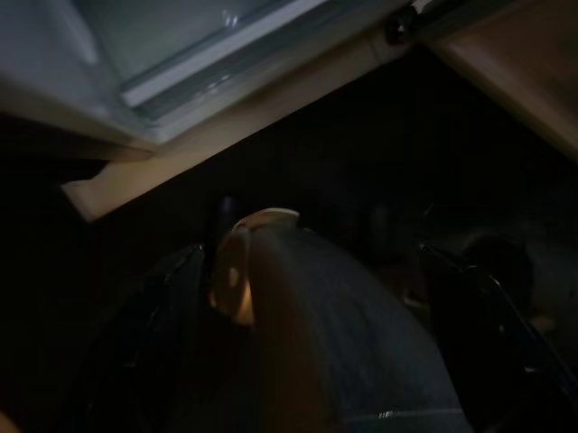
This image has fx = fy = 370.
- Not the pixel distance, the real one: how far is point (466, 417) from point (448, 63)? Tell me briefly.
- 677 mm
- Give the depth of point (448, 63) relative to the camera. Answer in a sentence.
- The depth is 639 mm.
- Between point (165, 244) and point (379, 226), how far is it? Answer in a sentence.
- They're about 385 mm apart.
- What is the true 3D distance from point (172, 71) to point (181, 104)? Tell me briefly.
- Best guess: 161 mm.
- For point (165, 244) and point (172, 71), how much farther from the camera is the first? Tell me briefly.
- Around 289 mm deeper.
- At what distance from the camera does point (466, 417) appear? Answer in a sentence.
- It's roughly 83 mm from the lens.
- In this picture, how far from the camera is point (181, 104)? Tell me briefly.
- 479 mm, roughly.
